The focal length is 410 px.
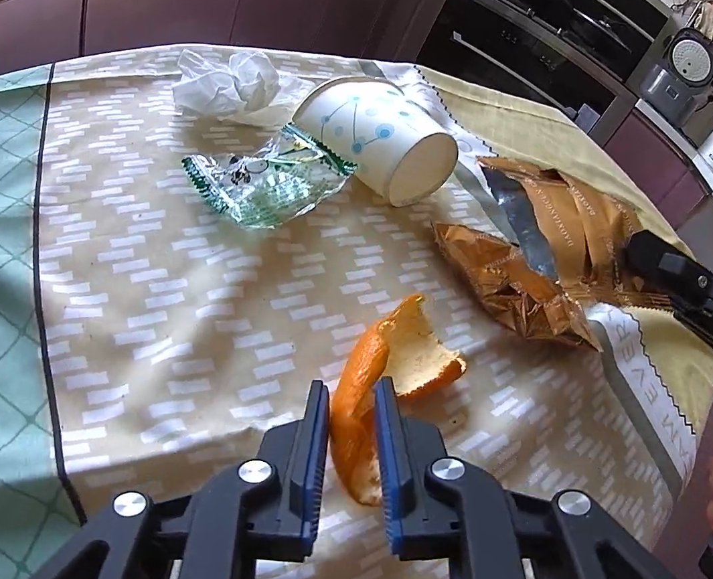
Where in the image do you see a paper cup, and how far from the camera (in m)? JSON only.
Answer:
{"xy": [381, 135], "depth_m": 0.208}

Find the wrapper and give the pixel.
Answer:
(519, 270)

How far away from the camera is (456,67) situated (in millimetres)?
1432

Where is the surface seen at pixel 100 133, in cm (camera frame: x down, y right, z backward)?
(-8.9, -14.6, -19.0)

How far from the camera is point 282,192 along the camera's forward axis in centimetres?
18.5

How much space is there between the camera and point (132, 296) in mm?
146

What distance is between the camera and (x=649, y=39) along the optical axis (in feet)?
4.031

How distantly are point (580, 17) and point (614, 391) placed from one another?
5.423 feet

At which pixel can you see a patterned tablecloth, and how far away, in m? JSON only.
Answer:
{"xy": [130, 323], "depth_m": 0.139}

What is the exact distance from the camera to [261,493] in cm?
7.4

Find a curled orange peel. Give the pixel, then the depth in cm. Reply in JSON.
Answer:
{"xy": [417, 351], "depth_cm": 15.7}

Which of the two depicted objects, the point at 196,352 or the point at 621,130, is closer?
the point at 196,352

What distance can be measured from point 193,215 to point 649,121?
1.640 meters

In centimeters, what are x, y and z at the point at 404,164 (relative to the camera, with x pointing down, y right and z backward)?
(-6.5, 2.5, -20.8)

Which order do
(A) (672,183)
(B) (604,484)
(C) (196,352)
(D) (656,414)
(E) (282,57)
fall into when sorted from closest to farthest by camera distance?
(C) (196,352) < (B) (604,484) < (D) (656,414) < (E) (282,57) < (A) (672,183)

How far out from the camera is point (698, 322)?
18.6 cm

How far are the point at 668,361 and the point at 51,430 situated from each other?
0.395 metres

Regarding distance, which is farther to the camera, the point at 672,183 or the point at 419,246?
the point at 672,183

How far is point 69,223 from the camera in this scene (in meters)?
0.152

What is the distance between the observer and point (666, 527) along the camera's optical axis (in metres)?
0.169

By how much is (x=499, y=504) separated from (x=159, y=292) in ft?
0.462
